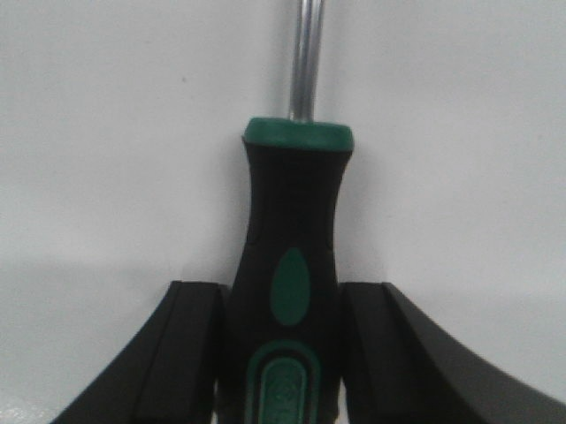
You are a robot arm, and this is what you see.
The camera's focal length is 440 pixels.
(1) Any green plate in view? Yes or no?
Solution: No
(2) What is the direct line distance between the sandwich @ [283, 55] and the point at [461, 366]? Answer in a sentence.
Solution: I can't see the sandwich here.
